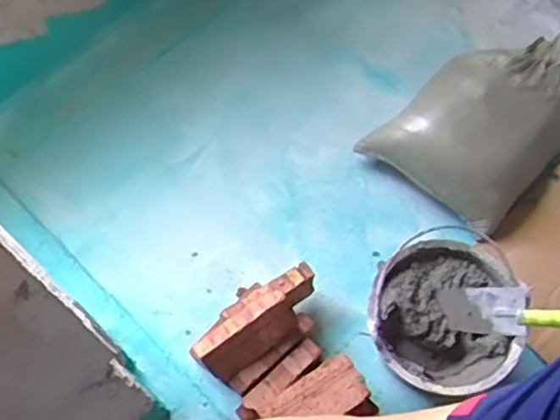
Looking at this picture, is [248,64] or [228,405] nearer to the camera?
[228,405]

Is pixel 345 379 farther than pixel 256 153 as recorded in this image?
No

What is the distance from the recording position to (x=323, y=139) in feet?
5.978

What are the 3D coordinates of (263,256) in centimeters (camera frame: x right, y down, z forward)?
(-4.0, 11.4, 167.3)

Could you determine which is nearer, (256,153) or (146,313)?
(146,313)

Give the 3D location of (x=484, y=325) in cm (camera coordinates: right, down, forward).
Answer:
(40.5, 23.0, 133.7)

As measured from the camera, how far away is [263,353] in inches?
55.71

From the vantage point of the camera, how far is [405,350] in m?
1.377

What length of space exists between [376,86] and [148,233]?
73.8 cm

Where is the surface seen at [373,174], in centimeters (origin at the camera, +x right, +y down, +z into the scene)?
(24.2, -9.1, 175.0)

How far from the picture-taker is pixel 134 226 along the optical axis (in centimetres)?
169.4

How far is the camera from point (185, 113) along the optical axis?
5.971 feet

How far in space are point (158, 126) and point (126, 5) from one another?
341mm

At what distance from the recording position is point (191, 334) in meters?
1.571

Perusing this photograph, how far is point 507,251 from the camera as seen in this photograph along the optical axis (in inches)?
58.59

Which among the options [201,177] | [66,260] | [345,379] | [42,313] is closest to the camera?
[42,313]

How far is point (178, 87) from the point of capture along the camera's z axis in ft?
6.101

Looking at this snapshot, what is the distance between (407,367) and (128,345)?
2.068ft

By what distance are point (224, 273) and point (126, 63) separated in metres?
0.645

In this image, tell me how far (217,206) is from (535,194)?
2.495 feet

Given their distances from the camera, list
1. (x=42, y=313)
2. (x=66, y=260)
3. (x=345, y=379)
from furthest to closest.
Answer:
(x=66, y=260)
(x=345, y=379)
(x=42, y=313)

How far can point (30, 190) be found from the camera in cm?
169.5

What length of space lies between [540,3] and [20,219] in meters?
1.651
